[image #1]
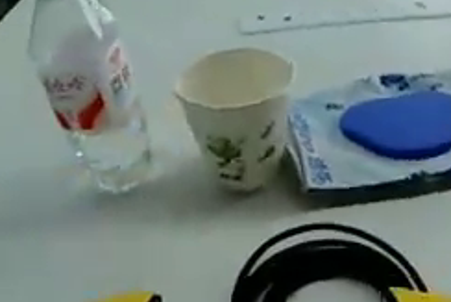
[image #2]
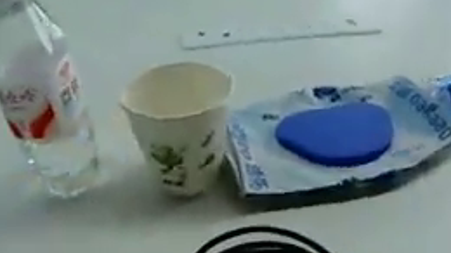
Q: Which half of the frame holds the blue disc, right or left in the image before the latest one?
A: Right.
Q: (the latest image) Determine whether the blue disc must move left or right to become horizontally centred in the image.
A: Left.
